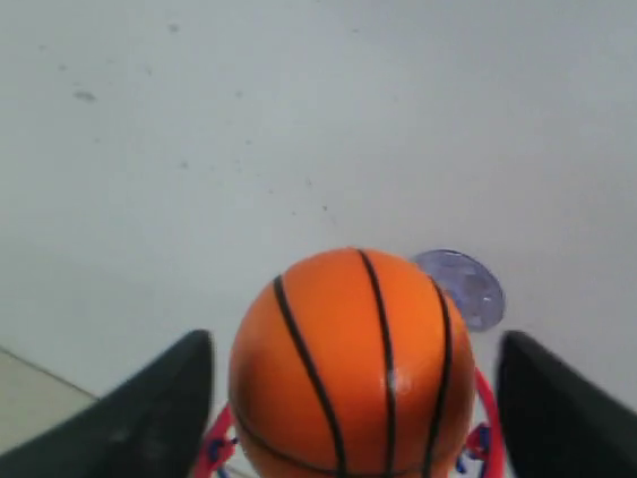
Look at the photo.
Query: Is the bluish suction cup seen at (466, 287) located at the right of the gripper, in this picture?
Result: Yes.
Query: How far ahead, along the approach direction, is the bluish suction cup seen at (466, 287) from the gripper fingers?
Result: 9.3 cm or so.
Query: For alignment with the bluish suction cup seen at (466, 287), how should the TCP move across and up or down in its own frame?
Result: It's 4.3 cm right and 2.8 cm down.
